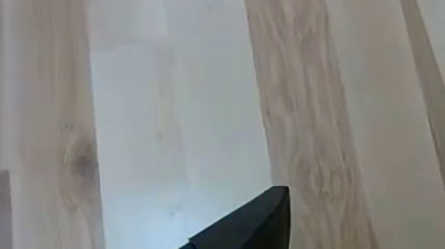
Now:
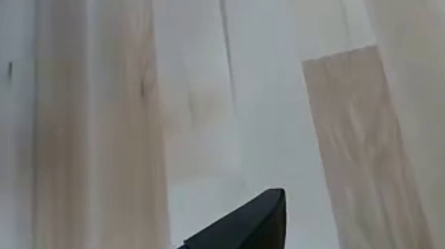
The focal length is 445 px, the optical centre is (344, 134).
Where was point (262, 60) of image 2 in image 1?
out of view
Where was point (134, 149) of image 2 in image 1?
[54, 13]
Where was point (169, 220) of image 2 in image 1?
[91, 85]
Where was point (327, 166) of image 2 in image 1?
[255, 44]
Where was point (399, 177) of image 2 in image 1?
[322, 59]
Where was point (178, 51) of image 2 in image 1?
out of view
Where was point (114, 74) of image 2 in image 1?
out of view
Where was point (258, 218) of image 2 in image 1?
on the gripper
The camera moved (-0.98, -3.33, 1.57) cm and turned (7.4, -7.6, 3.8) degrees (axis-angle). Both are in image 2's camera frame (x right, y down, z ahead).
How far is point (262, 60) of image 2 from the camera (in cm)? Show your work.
In image 1: out of view, so can't triangulate
Estimated depth ≈ 26.8 cm
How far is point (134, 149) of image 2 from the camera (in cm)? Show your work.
In image 1: (54, 13)
Lens distortion: small
With the camera's turn undone = (54, 13) rotated by (-7.4, 7.6, -3.8) degrees = (132, 95)
Disparity in y = 95 - 149 = -54 px
Pixels from centre = 95 - 134 = -39 px
Depth = (focal length × move down - pixels from centre × move ahead) / disparity = (445 × (-3.33) - (-39) × 1.57) / (-54) = (-1481.85 - (-61.23)) / (-54) = -1420.62 / (-54) = 26.3 cm
